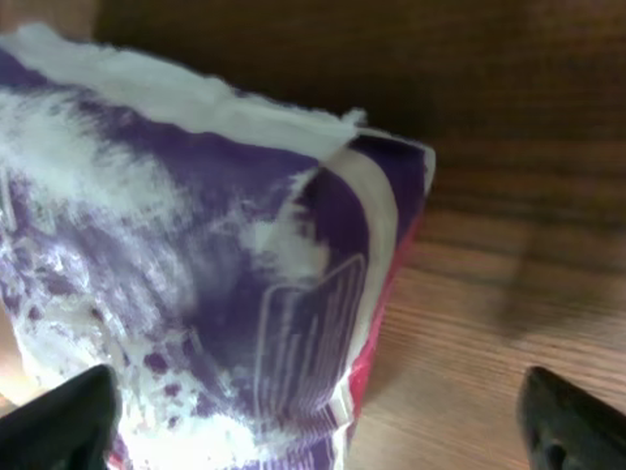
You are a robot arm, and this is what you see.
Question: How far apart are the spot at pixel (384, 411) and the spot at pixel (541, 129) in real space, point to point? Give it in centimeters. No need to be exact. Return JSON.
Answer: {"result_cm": 11}

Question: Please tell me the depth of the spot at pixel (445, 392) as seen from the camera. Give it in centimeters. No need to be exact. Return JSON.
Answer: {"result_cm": 13}

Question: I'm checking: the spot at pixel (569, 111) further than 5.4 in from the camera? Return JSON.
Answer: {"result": false}

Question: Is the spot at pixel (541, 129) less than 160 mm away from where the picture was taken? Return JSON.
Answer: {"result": true}

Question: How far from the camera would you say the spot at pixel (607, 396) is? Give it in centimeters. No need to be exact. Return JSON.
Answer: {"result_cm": 10}

